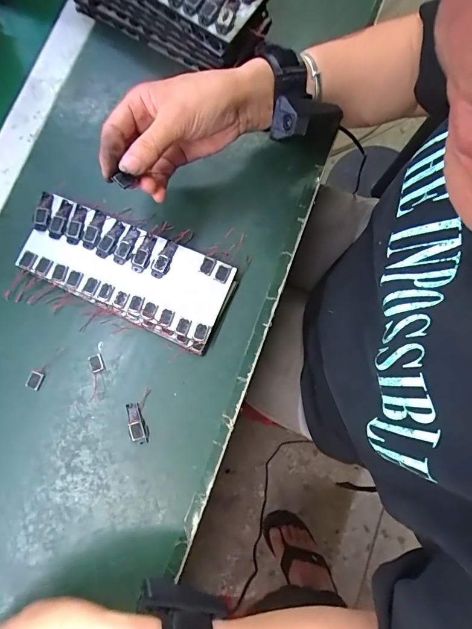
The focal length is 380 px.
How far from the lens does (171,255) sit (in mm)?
369

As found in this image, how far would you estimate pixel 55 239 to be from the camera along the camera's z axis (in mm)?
371

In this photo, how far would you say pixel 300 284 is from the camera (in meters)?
0.530

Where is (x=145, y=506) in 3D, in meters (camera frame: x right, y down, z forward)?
(-0.083, 0.177, 0.346)

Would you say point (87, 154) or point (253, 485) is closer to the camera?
point (87, 154)

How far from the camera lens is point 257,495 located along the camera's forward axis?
1024mm

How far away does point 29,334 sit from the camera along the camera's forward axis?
1.216ft

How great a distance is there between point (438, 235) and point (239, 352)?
197mm

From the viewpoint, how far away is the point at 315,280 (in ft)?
1.734

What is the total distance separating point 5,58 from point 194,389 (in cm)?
47.4

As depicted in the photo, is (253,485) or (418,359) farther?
(253,485)

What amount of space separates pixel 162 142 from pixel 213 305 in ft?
0.485

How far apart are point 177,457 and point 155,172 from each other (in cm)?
25.8

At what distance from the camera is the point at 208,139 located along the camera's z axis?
1.072ft

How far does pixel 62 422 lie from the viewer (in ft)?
1.175

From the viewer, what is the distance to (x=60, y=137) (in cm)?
39.9

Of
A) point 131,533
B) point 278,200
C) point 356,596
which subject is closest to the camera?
point 131,533

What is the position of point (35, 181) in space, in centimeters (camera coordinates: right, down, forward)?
(-21.2, -14.0, 39.8)

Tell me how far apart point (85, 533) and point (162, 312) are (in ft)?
0.689

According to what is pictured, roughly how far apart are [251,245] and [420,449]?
0.237 m

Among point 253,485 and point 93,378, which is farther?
point 253,485

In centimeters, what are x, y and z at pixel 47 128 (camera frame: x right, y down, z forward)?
(-19.3, -19.1, 38.7)

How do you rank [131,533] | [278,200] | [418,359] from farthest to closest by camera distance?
[278,200]
[131,533]
[418,359]
